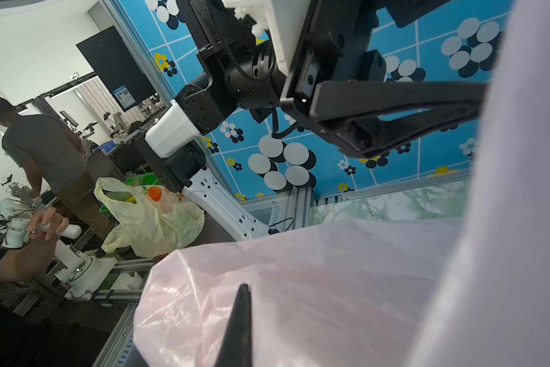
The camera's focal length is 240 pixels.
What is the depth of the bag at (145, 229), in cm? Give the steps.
Actual size ≈ 22.6 cm
Edges: (142, 256), (152, 184)
Size in the image = √((152 − 142)² + (256 − 184)²) = 73 px
Depth = focal length × actual size ÷ size in the image = 240 × 22.6 ÷ 73 = 74.3 cm
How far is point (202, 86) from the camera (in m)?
0.28
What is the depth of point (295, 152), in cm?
74.4
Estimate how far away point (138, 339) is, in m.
0.11
